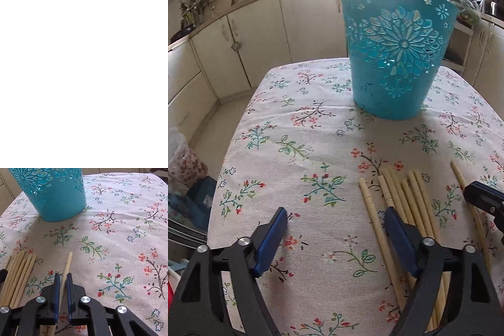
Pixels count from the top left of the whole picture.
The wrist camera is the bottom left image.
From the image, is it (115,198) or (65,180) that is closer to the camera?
(65,180)

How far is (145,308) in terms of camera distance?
94mm

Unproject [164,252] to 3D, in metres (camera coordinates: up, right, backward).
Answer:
(-0.002, 0.105, -0.124)

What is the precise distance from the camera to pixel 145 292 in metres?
0.10

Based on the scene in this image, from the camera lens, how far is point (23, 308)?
6.3 centimetres

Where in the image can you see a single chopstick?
(64, 273)

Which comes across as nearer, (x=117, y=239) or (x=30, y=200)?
(x=117, y=239)

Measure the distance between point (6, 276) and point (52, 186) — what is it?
0.498 feet

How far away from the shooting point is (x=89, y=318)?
65mm

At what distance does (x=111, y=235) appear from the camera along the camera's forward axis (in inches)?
6.25

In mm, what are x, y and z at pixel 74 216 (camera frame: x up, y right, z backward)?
(64, -15, -201)

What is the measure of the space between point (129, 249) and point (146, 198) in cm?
14.1

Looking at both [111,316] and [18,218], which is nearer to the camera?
[111,316]

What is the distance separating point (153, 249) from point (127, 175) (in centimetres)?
27.0

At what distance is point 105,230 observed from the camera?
167 millimetres

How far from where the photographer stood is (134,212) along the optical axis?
178 mm

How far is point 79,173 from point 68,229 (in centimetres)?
9.8

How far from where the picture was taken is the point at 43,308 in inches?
2.83
